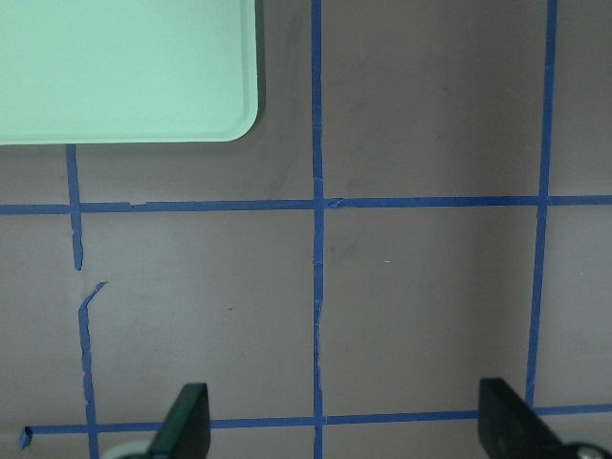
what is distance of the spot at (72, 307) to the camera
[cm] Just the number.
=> 45
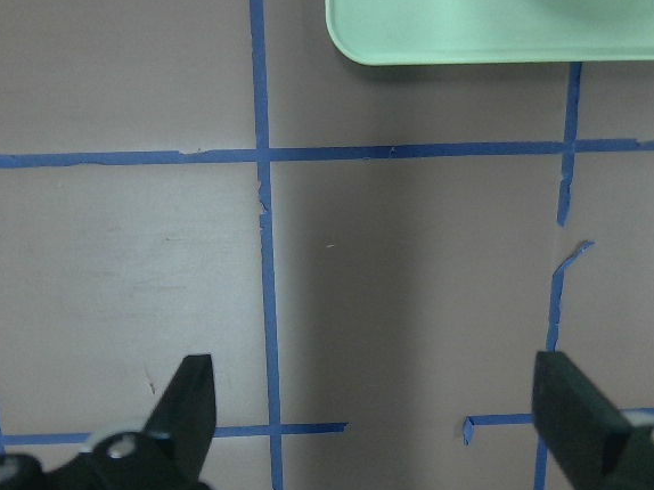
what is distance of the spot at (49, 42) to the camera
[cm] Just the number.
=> 38
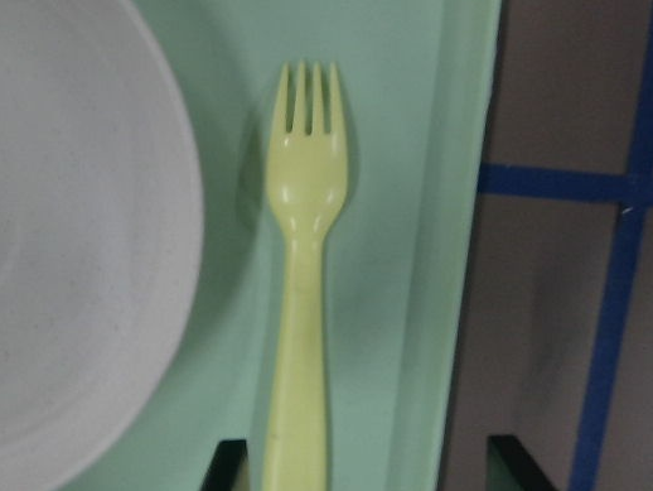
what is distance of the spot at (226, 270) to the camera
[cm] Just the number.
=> 19
